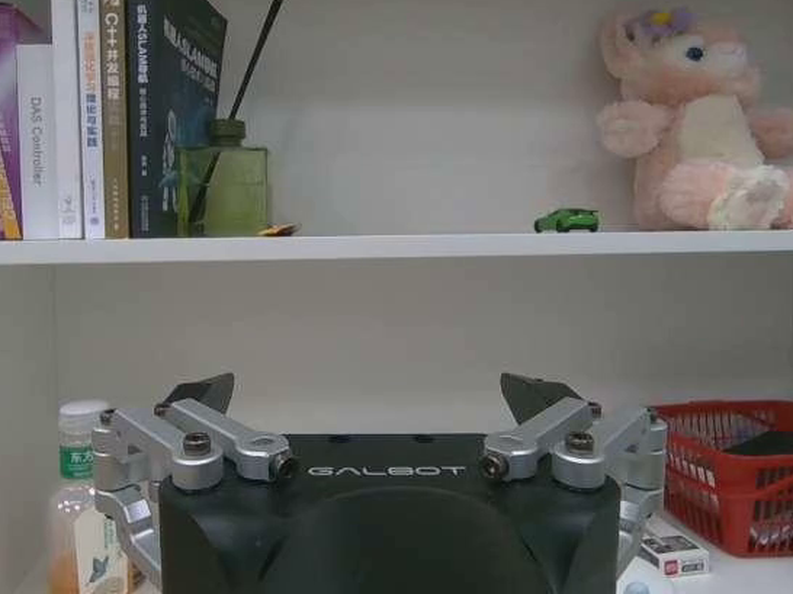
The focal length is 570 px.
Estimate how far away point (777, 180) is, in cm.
52.3
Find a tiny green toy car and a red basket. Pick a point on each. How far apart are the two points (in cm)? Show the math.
Tiny green toy car: pixel (567, 220), depth ≈ 55.6 cm
Red basket: pixel (741, 500), depth ≈ 58.1 cm
Difference across the image ≈ 34.4 cm
Depth difference = 58.1 - 55.6 = 2.5 cm
Straight-line distance = sqrt(difference across the image^2 + depth difference^2) = sqrt(34.4^2 + 2.5^2) = 34.5 cm
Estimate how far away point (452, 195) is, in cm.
71.6
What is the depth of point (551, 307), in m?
0.734
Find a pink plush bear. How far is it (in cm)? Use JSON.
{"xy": [700, 143], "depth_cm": 61.9}
